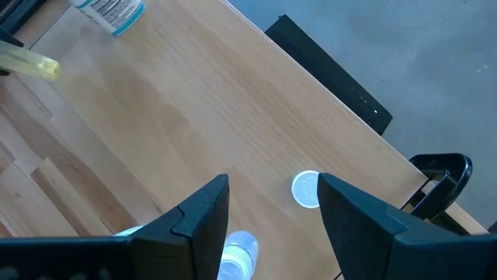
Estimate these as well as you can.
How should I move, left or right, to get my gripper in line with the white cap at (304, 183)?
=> Right, as far as I can tell.
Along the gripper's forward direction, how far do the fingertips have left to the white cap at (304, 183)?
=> Approximately 6.1 centimetres.
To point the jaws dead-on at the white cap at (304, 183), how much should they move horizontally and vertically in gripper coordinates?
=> It's 2.6 centimetres to the right and 3.5 centimetres down in the gripper's frame.
